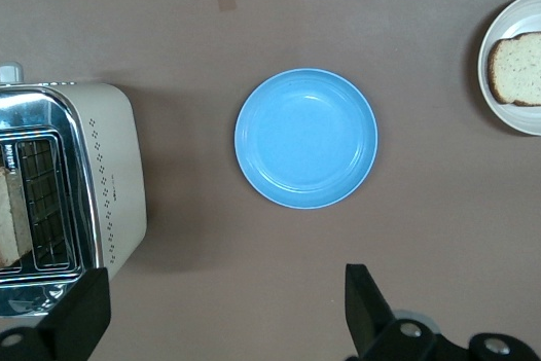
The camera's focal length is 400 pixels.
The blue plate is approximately 20.2 centimetres in width.
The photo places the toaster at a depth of 46.0 centimetres.
